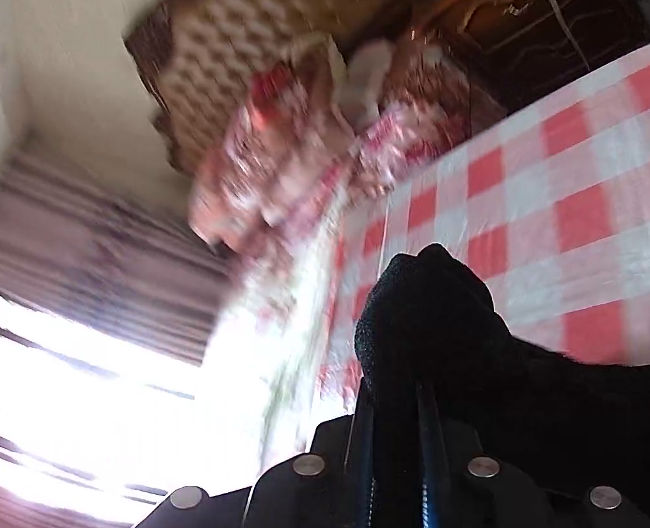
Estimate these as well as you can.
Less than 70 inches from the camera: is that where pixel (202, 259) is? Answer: No.
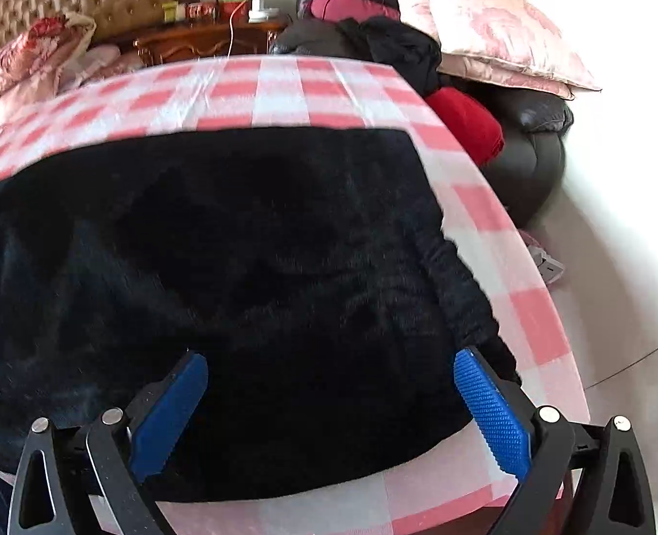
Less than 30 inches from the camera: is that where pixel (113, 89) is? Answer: Yes.
